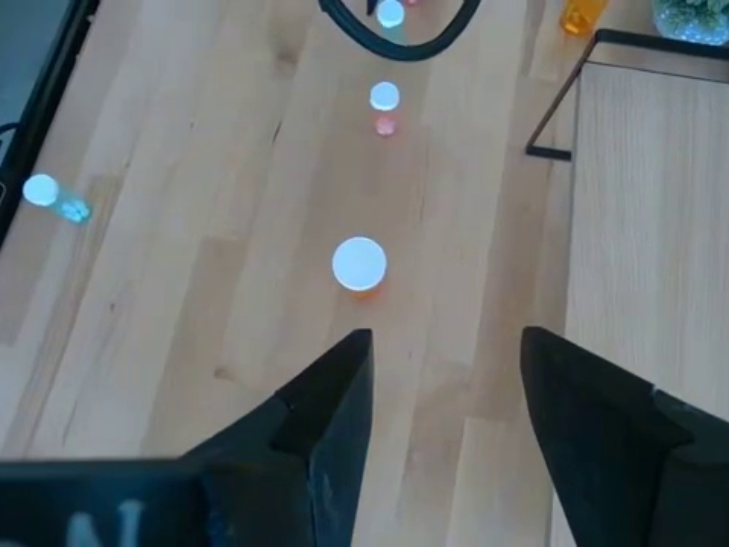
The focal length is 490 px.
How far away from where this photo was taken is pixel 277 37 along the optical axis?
55.0cm

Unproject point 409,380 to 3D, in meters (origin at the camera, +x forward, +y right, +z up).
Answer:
(0.458, 0.043, -0.099)

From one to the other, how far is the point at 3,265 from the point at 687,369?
59.7 cm

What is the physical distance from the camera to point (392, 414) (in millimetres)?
452

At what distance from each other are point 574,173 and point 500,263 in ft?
0.489

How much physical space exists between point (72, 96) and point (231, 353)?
328 millimetres

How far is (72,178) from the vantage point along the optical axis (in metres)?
0.521

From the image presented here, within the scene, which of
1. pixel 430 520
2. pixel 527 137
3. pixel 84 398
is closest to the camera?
pixel 430 520

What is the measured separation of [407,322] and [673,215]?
0.242 m

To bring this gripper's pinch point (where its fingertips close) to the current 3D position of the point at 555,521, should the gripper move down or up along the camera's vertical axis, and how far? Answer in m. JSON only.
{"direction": "down", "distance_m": 0.133}

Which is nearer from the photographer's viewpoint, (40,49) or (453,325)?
(453,325)

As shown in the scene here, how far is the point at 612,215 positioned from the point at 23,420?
20.85 inches

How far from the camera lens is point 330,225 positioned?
0.496 m

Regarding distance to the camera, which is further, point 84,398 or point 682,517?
point 84,398

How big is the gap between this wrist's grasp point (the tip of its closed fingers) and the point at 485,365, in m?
0.368

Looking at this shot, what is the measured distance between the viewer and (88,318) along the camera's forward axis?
486mm

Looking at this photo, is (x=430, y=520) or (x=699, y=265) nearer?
(x=699, y=265)

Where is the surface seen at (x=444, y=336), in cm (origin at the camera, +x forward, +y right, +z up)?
(46.6, 7.7, -6.0)

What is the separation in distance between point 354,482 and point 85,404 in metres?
0.465

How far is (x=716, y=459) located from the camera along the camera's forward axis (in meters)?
0.052

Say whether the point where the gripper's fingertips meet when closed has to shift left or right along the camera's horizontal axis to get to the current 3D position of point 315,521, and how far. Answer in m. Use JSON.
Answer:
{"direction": "left", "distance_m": 0.025}

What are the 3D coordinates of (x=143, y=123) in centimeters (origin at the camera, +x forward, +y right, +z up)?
(53.1, -22.9, 15.6)

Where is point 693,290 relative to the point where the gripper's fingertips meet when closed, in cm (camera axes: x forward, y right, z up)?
(21.0, 20.5, 0.6)

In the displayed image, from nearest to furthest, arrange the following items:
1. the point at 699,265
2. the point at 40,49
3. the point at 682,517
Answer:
the point at 682,517, the point at 699,265, the point at 40,49

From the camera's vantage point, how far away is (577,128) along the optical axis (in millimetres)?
352

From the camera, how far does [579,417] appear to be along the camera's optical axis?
0.265 ft

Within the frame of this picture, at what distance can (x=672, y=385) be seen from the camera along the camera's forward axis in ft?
1.002
